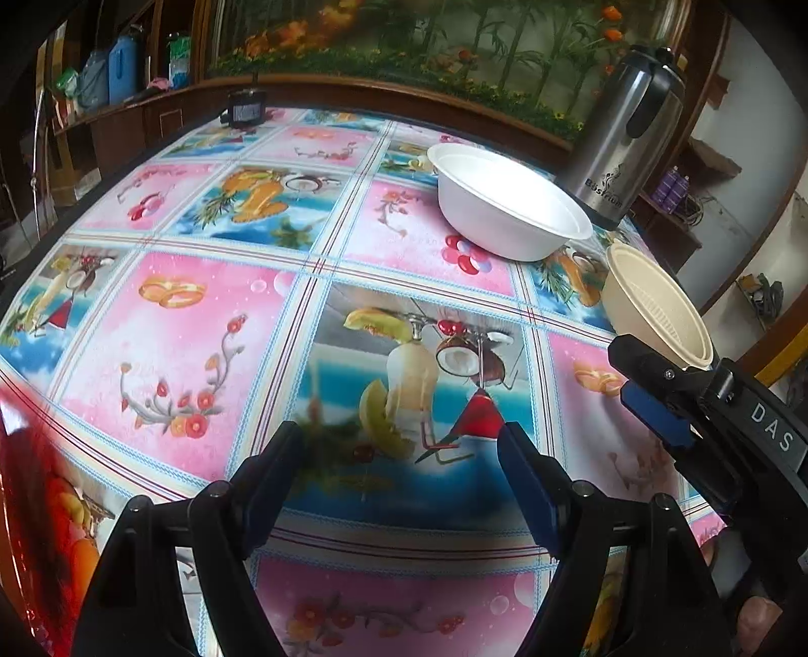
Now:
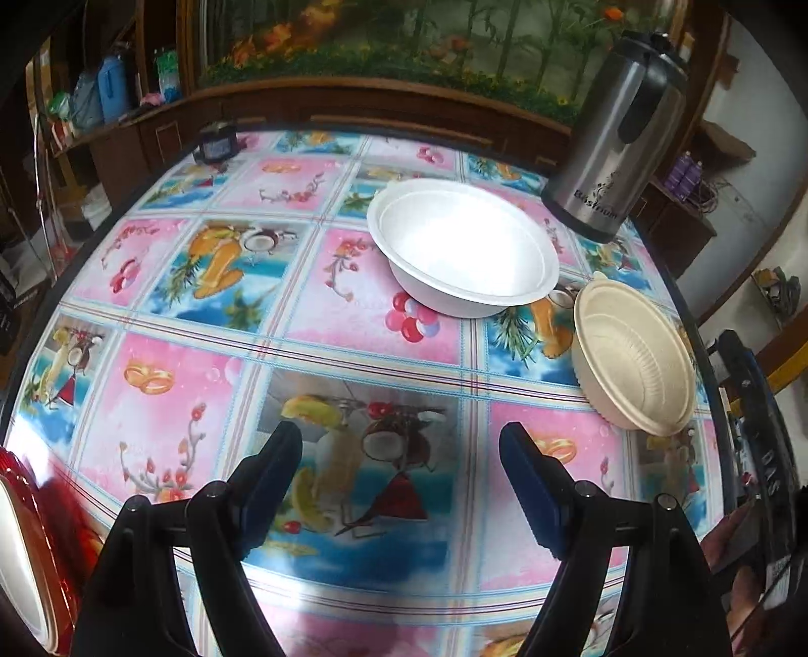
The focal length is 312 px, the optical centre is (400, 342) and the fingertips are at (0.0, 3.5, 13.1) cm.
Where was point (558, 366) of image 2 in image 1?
[594, 313]
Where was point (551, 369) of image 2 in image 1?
[589, 315]
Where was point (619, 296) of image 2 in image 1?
[637, 262]
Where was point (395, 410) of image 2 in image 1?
[466, 328]
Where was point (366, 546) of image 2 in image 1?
[453, 472]
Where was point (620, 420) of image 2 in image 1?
[665, 351]
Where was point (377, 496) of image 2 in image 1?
[460, 413]
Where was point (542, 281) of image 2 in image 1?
[579, 232]
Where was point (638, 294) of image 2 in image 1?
[652, 263]
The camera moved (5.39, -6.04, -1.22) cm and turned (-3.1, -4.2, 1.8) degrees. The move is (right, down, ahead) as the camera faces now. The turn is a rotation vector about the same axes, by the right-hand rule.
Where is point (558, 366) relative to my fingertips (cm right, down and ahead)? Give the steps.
Match in image 1: (594, 313)
Lens distortion: too large to triangulate
Depth: about 22.4 cm
Right of the camera: about 12.5 cm
Down from the camera: about 1.9 cm
From the fingertips = (right, down, depth) - fingertips = (12.5, 1.9, 22.4) - (0.0, 3.5, 13.1) = (12.5, -1.6, 9.3) cm
Between the fingers? no
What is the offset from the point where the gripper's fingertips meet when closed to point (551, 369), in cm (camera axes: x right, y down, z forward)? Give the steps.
Match in image 1: (589, 315)
Lens distortion: too large to triangulate
Depth: about 22.2 cm
Right of the camera: about 11.8 cm
Down from the camera: about 2.1 cm
From the fingertips = (right, down, depth) - fingertips = (11.8, 2.1, 22.2) - (0.0, 3.5, 13.1) = (11.8, -1.4, 9.1) cm
Between the fingers? no
